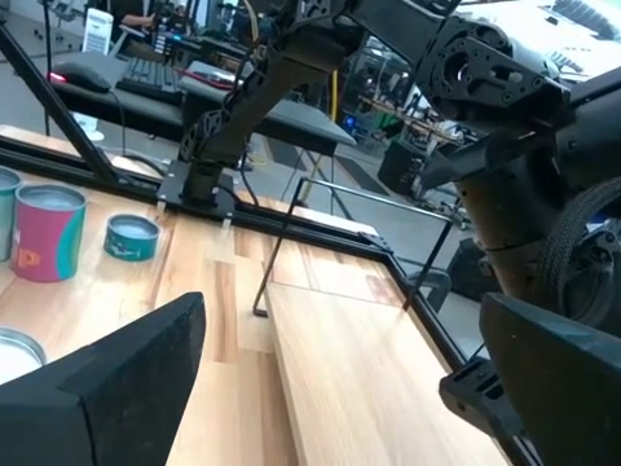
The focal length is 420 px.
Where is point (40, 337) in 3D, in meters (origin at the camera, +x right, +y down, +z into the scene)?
(-0.240, 0.093, 0.369)

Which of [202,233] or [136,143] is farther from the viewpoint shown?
[136,143]

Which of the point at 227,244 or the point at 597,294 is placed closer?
the point at 597,294

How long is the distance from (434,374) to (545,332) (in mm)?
407

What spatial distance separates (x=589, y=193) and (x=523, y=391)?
0.158 m

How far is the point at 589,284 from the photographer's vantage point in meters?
0.217

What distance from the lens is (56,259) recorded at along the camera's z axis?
1.404 ft

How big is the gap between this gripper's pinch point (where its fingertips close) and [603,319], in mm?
168

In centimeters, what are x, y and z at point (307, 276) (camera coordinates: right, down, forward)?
(-0.5, 6.7, 65.2)

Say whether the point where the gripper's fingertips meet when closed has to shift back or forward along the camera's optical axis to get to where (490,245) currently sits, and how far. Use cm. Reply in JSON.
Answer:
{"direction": "forward", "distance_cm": 13.8}

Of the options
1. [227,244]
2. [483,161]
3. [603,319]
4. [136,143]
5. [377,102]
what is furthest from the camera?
[377,102]

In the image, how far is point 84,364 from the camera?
67 millimetres

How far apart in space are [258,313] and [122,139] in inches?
25.93

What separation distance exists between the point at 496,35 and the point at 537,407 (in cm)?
23.4

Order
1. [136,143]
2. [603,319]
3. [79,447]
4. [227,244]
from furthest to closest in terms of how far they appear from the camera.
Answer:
[136,143], [227,244], [603,319], [79,447]

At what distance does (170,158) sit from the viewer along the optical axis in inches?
36.76

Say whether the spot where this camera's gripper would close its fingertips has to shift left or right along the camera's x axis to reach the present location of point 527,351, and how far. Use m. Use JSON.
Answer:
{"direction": "right", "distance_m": 0.035}

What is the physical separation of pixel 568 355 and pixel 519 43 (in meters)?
0.228

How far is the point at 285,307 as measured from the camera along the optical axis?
467mm

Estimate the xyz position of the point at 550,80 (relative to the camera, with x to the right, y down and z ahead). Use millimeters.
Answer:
(126, -80, 219)

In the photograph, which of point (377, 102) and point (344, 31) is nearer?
point (344, 31)

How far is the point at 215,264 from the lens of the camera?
587mm

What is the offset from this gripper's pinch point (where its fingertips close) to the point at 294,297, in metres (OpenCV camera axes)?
(-0.030, 0.056, 0.384)

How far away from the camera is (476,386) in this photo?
23.9 cm

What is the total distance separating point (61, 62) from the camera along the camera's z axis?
936mm

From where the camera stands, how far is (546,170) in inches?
9.02

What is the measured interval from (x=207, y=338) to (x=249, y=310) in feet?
0.268
